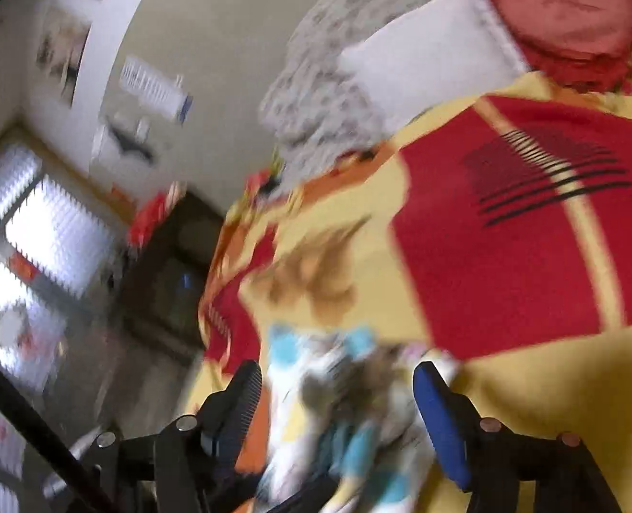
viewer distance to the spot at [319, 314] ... 28.4cm
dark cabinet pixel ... [169, 284]
